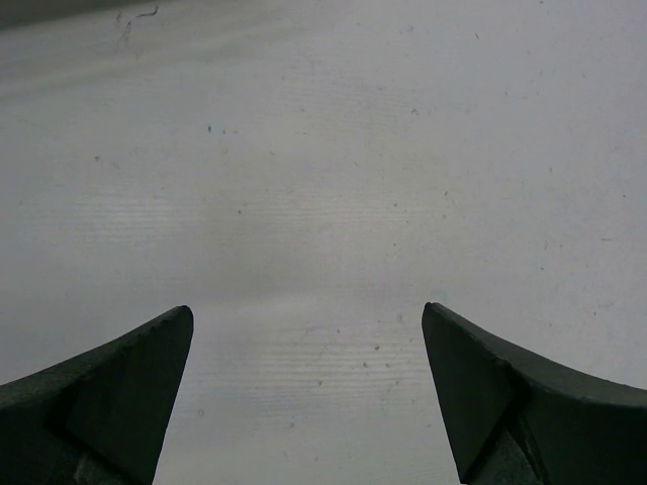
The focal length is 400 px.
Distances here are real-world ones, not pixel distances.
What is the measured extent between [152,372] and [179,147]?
0.665 feet

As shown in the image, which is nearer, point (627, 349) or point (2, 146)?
point (2, 146)

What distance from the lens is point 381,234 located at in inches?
11.96

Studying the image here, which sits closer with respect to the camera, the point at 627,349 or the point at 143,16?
the point at 143,16

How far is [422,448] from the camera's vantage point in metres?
0.30

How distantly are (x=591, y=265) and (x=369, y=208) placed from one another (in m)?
0.21

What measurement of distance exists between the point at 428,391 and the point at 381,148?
7.62 inches

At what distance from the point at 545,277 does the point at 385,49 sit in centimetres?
23.0

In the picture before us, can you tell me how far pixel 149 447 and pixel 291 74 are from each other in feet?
0.86

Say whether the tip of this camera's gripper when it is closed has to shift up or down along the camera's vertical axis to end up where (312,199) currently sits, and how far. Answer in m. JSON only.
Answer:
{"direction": "up", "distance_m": 0.059}

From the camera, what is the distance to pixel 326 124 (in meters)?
0.30

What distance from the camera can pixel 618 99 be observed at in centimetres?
35.2

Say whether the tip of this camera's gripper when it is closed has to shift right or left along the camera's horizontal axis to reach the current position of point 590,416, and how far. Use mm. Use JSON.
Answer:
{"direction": "right", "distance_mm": 47}

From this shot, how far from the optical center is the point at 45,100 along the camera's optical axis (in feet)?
0.85

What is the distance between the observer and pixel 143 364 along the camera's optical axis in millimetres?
107

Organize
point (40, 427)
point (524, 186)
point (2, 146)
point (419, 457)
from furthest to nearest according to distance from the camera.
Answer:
point (524, 186), point (419, 457), point (2, 146), point (40, 427)

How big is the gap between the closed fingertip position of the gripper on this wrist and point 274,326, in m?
0.14

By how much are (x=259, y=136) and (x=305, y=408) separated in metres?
0.20

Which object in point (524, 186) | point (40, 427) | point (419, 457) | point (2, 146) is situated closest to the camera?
point (40, 427)

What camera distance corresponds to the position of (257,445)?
0.28 metres

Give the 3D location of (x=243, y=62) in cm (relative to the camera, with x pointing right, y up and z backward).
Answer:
(-6.4, 13.5, -28.7)

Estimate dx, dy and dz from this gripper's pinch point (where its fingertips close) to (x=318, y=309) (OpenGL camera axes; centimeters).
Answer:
(0.0, -2.3, -14.4)

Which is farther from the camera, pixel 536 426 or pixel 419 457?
pixel 419 457

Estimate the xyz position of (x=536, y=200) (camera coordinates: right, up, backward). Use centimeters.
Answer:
(17.5, 3.8, -33.2)

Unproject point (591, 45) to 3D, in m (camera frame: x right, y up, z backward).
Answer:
(0.234, 0.179, -0.348)

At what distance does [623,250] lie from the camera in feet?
1.14

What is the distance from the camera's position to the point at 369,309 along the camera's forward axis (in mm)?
300
